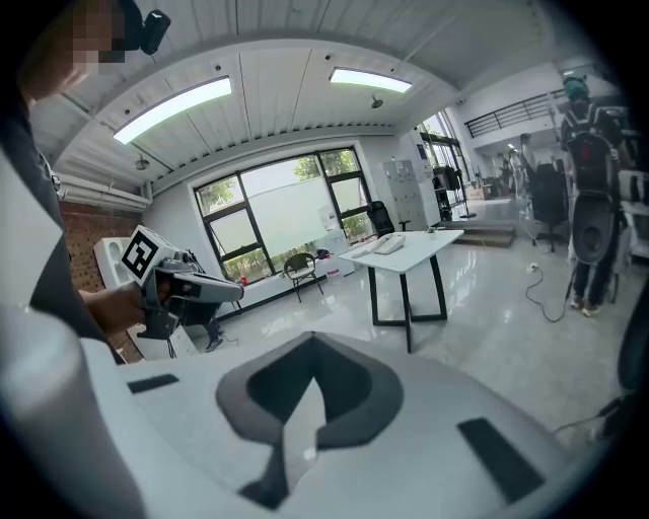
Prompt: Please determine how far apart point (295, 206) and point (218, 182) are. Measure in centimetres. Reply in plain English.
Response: Best guess: 164 centimeters.

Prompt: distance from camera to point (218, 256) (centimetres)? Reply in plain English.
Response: That's 270 centimeters.

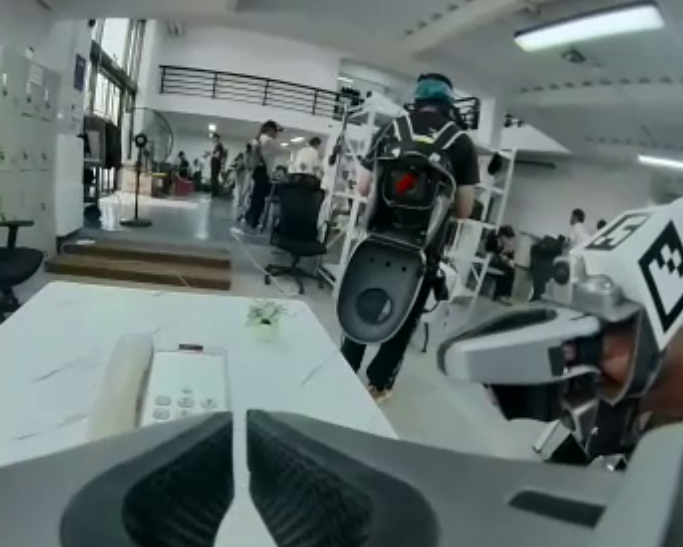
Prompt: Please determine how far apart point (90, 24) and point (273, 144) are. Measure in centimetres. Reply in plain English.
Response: Best guess: 311 centimeters.

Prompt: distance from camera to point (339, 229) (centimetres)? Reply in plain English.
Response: That's 324 centimeters.

